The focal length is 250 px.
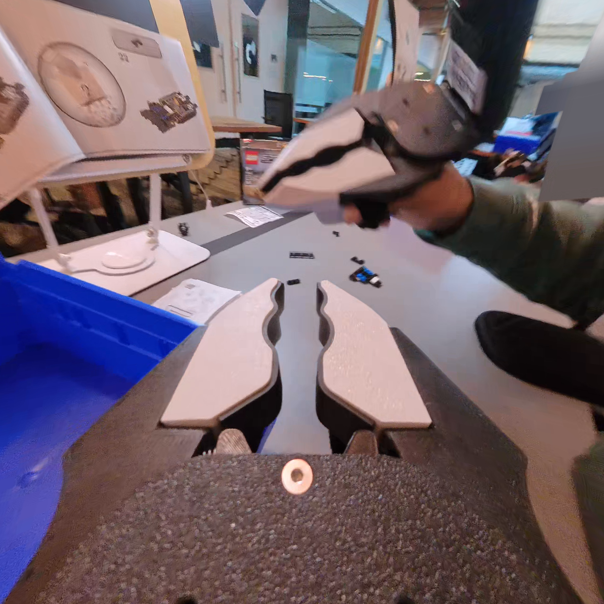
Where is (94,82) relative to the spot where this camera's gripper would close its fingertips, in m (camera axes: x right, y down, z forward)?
(-0.216, -0.220, 0.122)

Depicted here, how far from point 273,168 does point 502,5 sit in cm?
13.7

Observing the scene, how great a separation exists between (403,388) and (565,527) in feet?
0.885

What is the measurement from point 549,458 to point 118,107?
57.6 centimetres

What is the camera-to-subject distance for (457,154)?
16.9 cm

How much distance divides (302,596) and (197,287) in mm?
377

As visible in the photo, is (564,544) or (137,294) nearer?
(564,544)

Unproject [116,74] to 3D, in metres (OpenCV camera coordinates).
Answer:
(-0.204, -0.251, 0.279)

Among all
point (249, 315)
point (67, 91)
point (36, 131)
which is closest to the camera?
point (249, 315)

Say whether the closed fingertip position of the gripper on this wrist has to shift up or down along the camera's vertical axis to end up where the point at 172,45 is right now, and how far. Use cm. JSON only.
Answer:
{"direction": "up", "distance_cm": 31.8}

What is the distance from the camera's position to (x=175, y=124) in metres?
0.335

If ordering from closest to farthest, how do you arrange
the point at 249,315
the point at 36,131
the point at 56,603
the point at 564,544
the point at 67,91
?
the point at 56,603 < the point at 249,315 < the point at 564,544 < the point at 36,131 < the point at 67,91

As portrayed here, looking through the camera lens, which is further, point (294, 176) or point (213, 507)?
point (294, 176)

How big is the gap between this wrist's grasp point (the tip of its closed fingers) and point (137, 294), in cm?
32.0

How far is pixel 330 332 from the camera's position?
0.299ft

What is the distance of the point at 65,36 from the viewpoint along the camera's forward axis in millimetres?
245

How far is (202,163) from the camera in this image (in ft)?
1.314

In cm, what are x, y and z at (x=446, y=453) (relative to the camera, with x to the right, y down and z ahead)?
(3.2, 3.4, 5.7)

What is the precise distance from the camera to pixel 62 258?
14.07 inches

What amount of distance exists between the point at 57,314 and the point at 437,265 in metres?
0.599

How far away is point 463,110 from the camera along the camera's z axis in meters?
0.172

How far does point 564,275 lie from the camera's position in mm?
264

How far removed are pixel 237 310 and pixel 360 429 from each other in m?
0.062

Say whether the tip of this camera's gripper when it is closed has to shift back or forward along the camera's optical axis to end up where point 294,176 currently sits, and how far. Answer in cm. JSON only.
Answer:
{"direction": "forward", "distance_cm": 5.1}

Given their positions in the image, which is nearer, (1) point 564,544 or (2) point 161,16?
(1) point 564,544

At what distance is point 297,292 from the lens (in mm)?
405

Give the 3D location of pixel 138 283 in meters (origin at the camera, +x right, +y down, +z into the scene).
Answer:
(-0.242, -0.028, 0.374)
